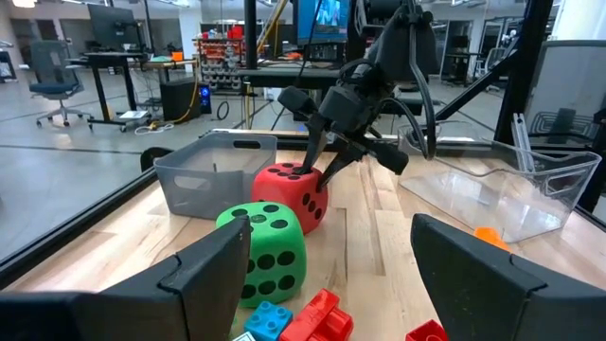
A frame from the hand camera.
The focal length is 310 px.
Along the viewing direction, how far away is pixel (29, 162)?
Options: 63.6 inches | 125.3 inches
125.3 inches
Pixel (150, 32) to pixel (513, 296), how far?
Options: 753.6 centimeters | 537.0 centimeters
537.0 centimeters
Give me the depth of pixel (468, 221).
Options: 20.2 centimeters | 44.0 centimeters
44.0 centimeters
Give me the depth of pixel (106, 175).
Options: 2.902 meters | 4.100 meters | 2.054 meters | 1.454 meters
2.902 meters
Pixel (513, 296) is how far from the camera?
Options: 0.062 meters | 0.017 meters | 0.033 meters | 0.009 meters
0.062 meters
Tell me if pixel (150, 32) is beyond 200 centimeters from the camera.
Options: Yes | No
Yes
